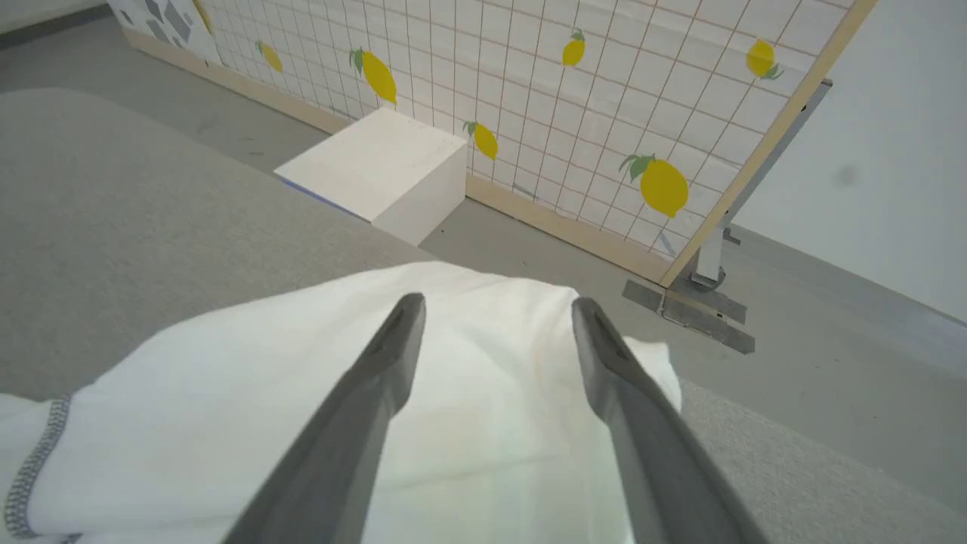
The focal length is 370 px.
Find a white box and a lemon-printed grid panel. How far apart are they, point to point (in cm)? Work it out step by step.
White box: pixel (377, 162), depth ≈ 68.6 cm
Lemon-printed grid panel: pixel (604, 75), depth ≈ 53.8 cm
Offset in the image plane ≈ 38.3 cm
Depth offset = 68.6 − 53.8 = 14.8 cm
Total distance = √(offset in the image plane² + depth offset²) = √(38.3² + 14.8²) = 41.1 cm
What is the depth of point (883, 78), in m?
0.493
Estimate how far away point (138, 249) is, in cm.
23.4
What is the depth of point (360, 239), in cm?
27.0
